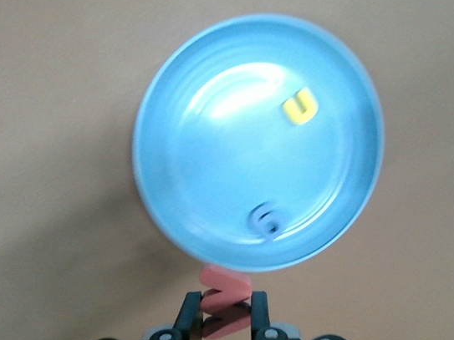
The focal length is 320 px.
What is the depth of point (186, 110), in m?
0.250
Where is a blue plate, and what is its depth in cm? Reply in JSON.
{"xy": [257, 150], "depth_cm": 27.1}
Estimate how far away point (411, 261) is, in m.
0.335
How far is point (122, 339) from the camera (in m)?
0.290
